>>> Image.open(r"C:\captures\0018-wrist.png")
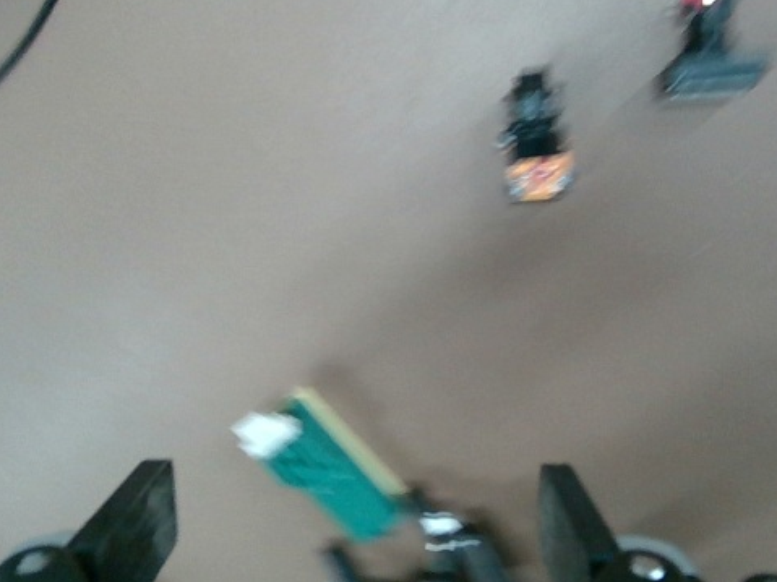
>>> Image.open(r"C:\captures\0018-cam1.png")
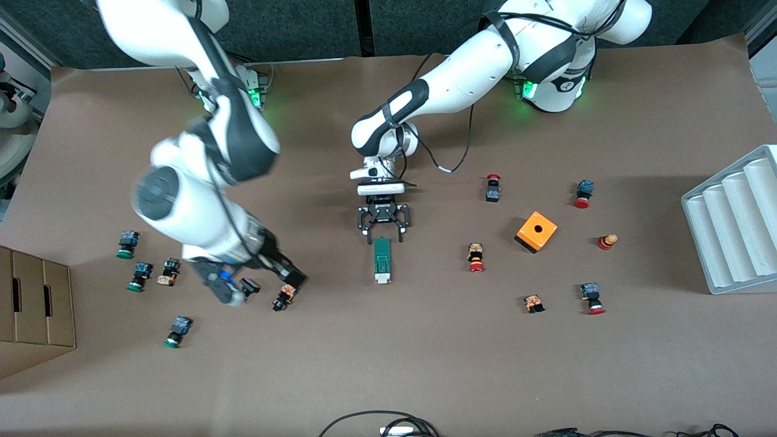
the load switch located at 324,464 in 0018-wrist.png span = 12.1 centimeters
